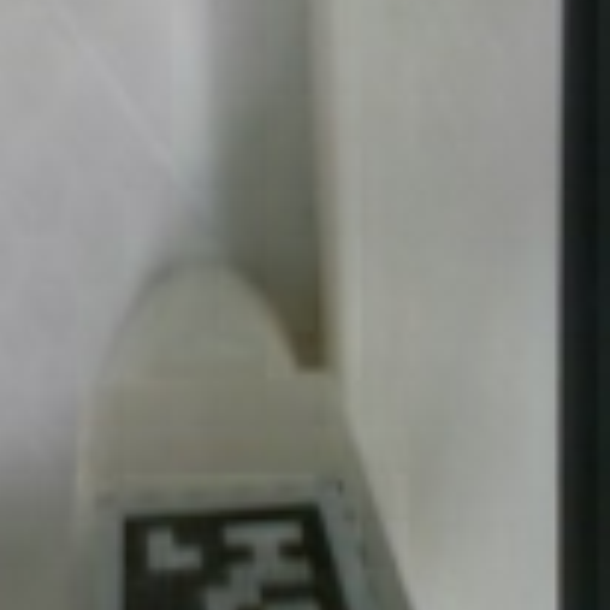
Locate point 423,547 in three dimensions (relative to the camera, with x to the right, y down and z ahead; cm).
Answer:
(1.5, 1.8, 12.5)

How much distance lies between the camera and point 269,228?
0.475 ft

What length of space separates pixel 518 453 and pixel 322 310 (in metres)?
0.03

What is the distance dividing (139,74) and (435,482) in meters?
0.06

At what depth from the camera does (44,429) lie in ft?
0.48

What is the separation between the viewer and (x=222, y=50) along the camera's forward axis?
14.1 centimetres

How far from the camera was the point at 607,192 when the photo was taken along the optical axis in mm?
152

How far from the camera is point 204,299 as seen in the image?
141 millimetres

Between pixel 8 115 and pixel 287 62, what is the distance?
0.138 feet

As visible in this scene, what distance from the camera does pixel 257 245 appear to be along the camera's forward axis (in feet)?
0.48

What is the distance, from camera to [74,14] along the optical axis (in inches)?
5.42

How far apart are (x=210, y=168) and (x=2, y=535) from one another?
0.157 ft

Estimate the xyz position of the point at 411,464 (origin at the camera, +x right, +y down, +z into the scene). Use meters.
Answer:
(0.014, 0.012, 0.124)

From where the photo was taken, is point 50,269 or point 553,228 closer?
point 553,228

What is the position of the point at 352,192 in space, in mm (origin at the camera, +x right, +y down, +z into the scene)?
(6, -8, 119)

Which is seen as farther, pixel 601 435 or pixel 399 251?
pixel 601 435

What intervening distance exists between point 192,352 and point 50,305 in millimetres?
24

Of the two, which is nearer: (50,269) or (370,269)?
(370,269)

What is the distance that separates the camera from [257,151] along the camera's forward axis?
0.470ft

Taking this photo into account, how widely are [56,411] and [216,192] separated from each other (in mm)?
32

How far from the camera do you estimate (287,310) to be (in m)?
0.15
